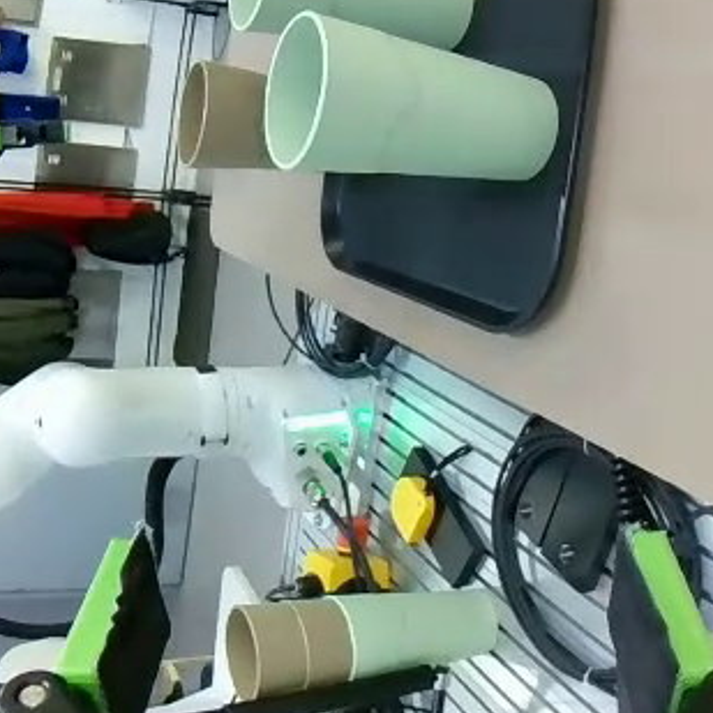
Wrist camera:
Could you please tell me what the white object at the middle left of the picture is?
A robot arm
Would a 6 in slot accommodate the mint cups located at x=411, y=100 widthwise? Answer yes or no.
yes
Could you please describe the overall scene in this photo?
The view is turned sideways and shows a workspace with a light tabletop holding a dark tray and several cups in pale green and brown. Beyond the table's edge are a white robot arm with a glowing green light, black cables and some yellow parts on a slatted surface. Green and black gripper fingers reach in at the lower corners.
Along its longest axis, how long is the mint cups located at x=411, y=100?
6.9 in
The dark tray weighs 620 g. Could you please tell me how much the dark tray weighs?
620 g
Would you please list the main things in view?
Cups, a dark tray, a table, a robot arm, cables, gripper fingers
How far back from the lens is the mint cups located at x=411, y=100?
17.0 in
